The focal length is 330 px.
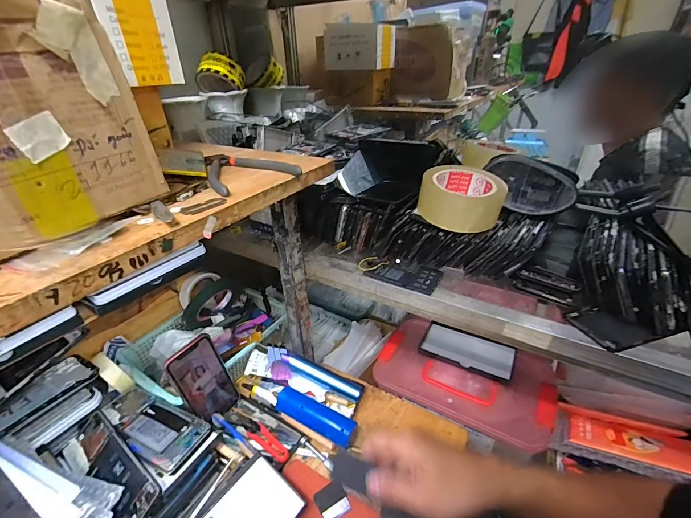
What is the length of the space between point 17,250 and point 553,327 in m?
0.497

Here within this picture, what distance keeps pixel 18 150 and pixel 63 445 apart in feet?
1.444

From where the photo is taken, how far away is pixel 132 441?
45.0 centimetres

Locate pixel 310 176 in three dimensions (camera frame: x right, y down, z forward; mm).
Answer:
(-42, -98, 397)

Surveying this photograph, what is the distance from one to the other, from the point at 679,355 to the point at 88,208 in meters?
0.558

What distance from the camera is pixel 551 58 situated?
6.626 feet

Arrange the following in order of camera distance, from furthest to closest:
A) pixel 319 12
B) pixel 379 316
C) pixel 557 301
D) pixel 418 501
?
pixel 319 12, pixel 379 316, pixel 557 301, pixel 418 501

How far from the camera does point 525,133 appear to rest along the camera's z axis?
1.642 m

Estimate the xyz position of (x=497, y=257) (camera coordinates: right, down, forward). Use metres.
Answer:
(0.202, -0.002, 0.443)

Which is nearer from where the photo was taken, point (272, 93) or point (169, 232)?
point (169, 232)

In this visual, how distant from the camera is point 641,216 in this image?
0.419 metres

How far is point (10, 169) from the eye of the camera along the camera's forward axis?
0.213 meters

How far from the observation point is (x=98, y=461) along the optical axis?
1.414 ft

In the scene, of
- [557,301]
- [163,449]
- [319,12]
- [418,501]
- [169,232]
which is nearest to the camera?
[169,232]

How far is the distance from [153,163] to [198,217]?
62 millimetres

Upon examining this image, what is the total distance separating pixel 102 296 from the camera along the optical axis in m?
0.482

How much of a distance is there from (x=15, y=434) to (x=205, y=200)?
407mm

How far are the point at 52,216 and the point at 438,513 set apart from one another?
399mm

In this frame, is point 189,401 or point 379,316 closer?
point 189,401

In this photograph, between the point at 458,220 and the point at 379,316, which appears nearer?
the point at 458,220

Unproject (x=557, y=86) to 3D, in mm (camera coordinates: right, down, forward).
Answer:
(1346, -1094, 2117)

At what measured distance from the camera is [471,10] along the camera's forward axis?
0.935m

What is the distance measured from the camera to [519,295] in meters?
0.434
